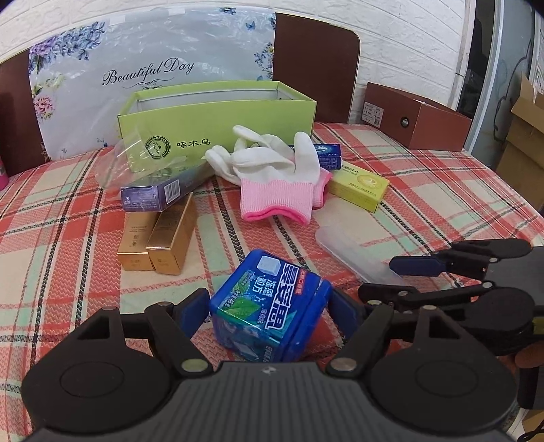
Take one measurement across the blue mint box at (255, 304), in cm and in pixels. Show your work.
Actual span ≈ 5.4 cm
Edges: (220, 287), (312, 332)
Apparent span = sqrt((312 - 220)^2 + (332 - 287)^2) = 102 px
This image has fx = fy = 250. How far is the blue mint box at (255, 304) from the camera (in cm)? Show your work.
Distance = focal length * actual span / apparent span = 250 * 5.4 / 102 = 13.2 cm
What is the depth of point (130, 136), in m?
0.279
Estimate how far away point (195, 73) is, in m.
0.385
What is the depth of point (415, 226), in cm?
28.6
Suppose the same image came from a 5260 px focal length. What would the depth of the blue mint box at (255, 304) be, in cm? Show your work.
Distance = focal length * actual span / apparent span = 5260 * 5.4 / 102 = 278.5 cm
